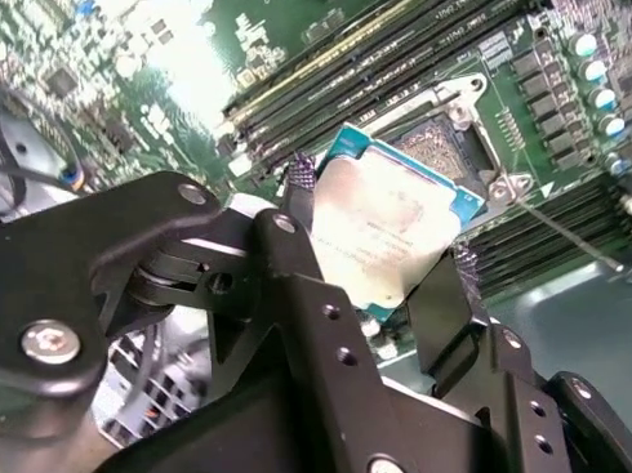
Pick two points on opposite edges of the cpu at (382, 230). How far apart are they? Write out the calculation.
True span ≈ 4.2 cm
Endpoints: (312, 190), (436, 262)
Span in pixels = sqrt((436 - 312)^2 + (262 - 190)^2) = 143 px
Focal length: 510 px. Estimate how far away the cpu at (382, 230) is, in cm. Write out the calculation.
Distance from the camera = focal length * true span / span in pixels = 510 * 4.2 / 143 = 15.0 cm
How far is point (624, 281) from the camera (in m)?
0.259
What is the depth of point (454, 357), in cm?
12.7
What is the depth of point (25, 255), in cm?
7.0
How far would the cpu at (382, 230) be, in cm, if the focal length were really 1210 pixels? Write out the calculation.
Distance from the camera = focal length * true span / span in pixels = 1210 * 4.2 / 143 = 35.5 cm
